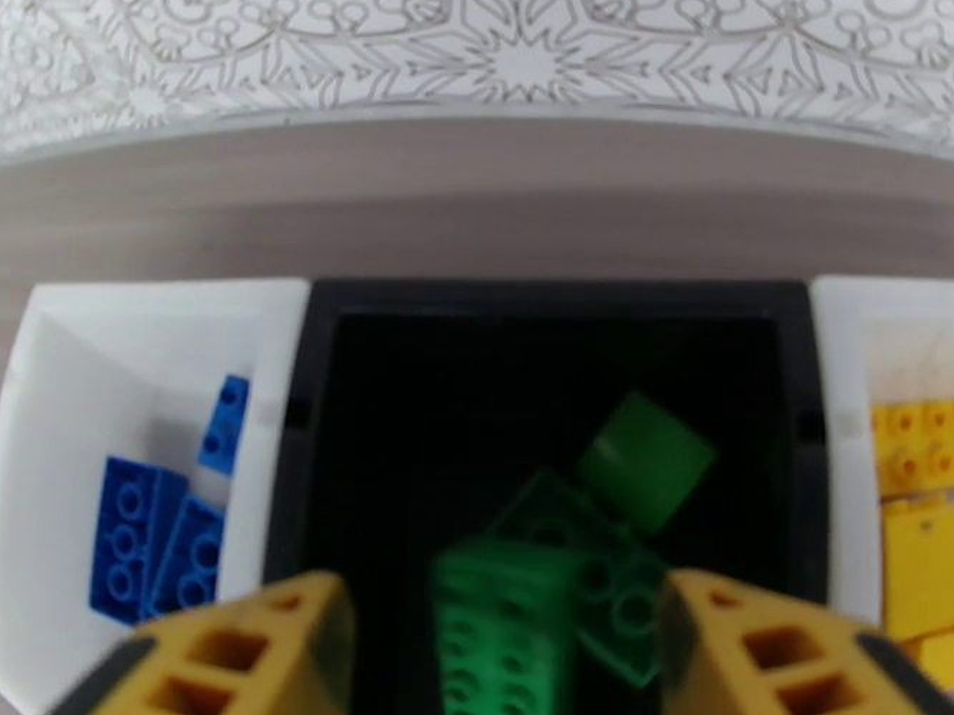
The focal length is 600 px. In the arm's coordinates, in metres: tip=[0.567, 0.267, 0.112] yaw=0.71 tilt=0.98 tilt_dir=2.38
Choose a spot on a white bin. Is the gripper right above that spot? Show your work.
White bin: pixel (128, 297)
Where the gripper would land: (546, 604)
Error right in the picture: about -0.120 m
Error up in the picture: about 0.075 m
Picture right, in the arm's axes = (cos(yaw), sin(yaw)) = (cos(0.71), sin(0.71)) = (0.758, 0.652)
Picture up, in the arm's axes = (-sin(yaw), cos(yaw)) = (-0.652, 0.758)
Move = error right * picture right + error up * picture up = -0.120 * (0.758, 0.652) + 0.075 * (-0.652, 0.758) = (-0.140, -0.021) m
Target = tip + move = (0.567, 0.267) + (-0.140, -0.021) = (0.427, 0.246) m
Length of the move = sqrt((-0.140)^2 + (-0.021)^2) = 0.142 m
Lined up (within 0.02 m)? 0.142 >= 0.02, so no
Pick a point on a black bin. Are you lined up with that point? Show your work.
Black bin: pixel (545, 297)
Where the gripper would land: (546, 604)
Error right in the picture: about 0.004 m
Error up in the picture: about 0.066 m
Picture right, in the arm's axes = (cos(yaw), sin(yaw)) = (cos(0.71), sin(0.71)) = (0.758, 0.652)
Picture up, in the arm's axes = (-sin(yaw), cos(yaw)) = (-0.652, 0.758)
Move = error right * picture right + error up * picture up = 0.004 * (0.758, 0.652) + 0.066 * (-0.652, 0.758) = (-0.040, 0.053) m
Target = tip + move = (0.567, 0.267) + (-0.040, 0.053) = (0.527, 0.320) m
Length of the move = sqrt((-0.040)^2 + 0.053^2) = 0.066 m
Lined up (within 0.02 m)? 0.066 >= 0.02, so no
